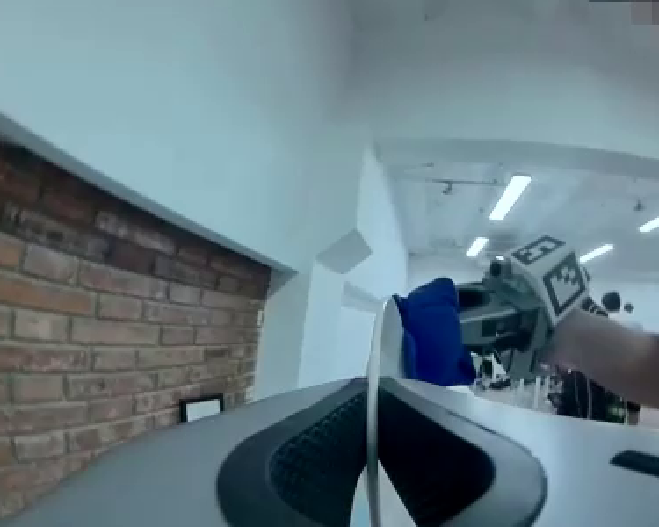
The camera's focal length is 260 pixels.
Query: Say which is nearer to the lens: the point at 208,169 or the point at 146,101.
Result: point at 146,101
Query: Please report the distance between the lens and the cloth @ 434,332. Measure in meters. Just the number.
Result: 0.223
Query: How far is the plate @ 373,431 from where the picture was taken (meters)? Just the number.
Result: 0.099
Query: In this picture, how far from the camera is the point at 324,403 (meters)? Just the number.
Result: 0.089
